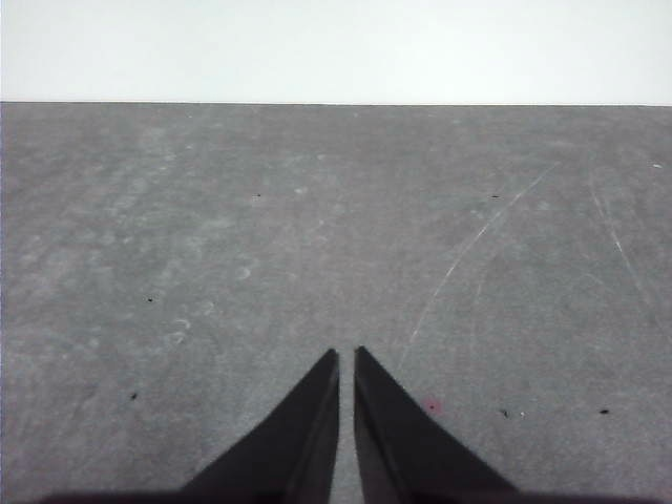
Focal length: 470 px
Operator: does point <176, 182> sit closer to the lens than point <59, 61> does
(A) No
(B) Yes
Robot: B
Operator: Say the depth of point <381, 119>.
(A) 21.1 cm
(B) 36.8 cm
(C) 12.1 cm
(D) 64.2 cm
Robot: D
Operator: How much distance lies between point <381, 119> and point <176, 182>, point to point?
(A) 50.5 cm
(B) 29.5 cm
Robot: B
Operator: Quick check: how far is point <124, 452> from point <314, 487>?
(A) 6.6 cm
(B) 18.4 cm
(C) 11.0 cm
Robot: B
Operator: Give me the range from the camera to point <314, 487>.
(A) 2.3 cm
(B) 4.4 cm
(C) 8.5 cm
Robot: C
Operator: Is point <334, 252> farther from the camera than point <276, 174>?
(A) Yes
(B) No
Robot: B
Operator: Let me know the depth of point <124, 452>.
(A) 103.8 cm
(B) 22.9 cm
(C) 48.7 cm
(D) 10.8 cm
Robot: B
